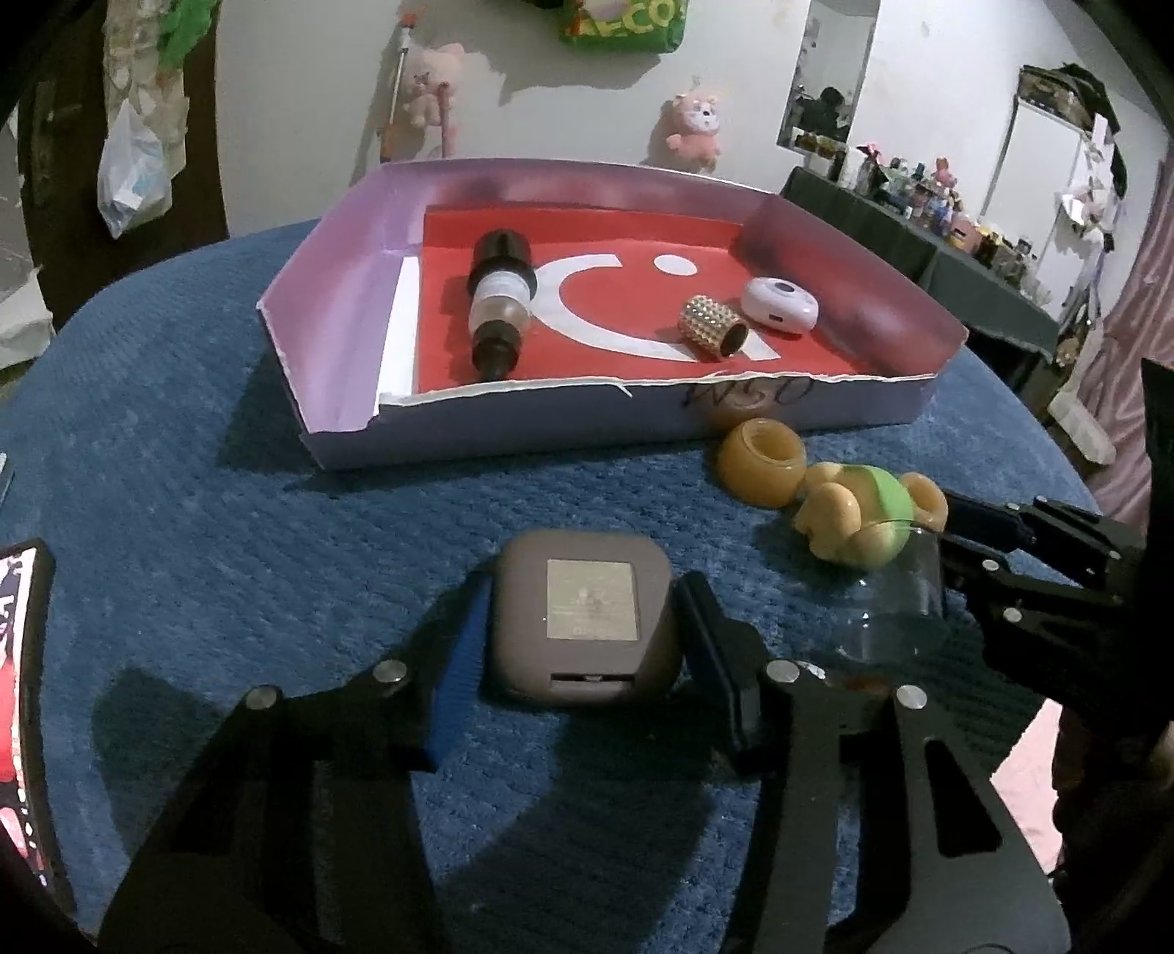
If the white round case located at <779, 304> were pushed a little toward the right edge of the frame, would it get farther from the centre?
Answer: yes
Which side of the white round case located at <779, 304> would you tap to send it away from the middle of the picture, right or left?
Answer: left
